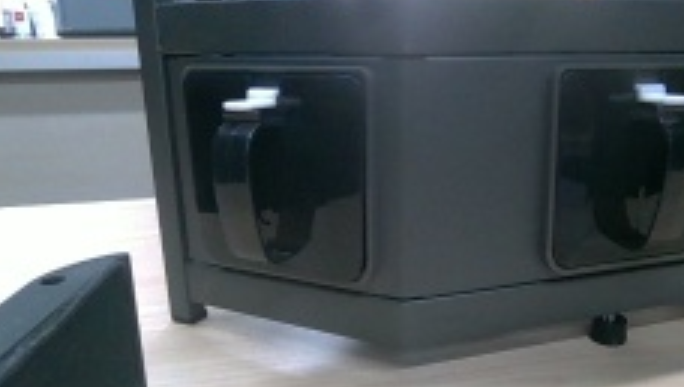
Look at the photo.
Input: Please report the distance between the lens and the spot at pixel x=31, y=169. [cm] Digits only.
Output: 157.7
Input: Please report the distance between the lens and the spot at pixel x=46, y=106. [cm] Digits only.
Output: 155.4
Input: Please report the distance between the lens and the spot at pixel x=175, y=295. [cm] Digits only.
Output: 29.8
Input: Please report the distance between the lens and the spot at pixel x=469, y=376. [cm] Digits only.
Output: 24.5
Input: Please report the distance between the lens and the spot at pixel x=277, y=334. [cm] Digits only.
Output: 28.8
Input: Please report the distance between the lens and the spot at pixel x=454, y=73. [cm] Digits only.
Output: 22.6
